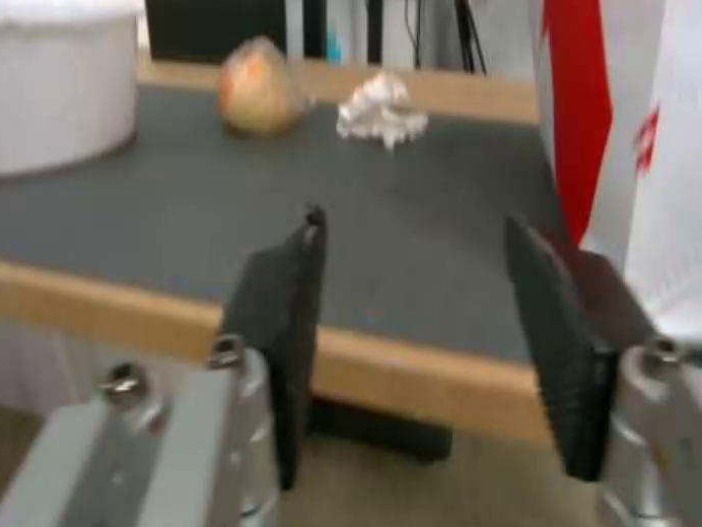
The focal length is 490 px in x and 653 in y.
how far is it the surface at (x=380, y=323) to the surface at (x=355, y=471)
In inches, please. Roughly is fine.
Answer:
I get 39 inches.
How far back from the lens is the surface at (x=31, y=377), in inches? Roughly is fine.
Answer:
Roughly 55 inches.
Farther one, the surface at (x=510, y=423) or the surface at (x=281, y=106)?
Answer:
The surface at (x=281, y=106) is the farther one.
